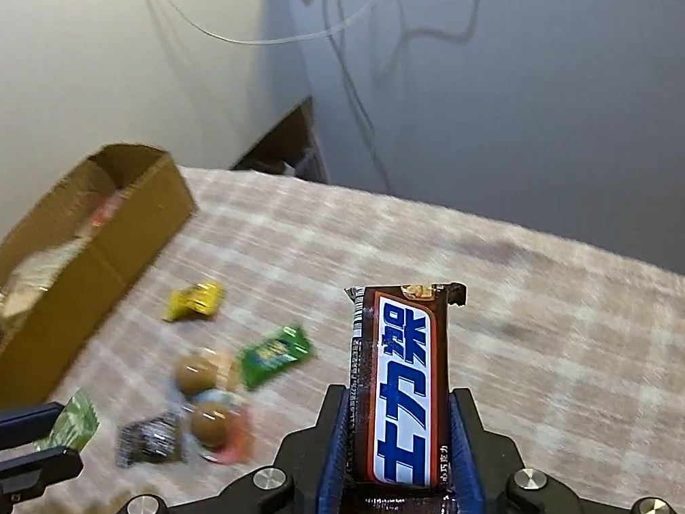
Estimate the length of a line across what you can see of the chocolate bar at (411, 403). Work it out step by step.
True size ≈ 2.6 cm
Edges: (350, 402), (447, 405)
Apparent size = √((447 - 350)² + (405 - 402)²) = 97 px
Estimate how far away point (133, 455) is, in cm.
20.3
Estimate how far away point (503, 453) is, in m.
0.089
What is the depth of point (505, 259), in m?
0.256
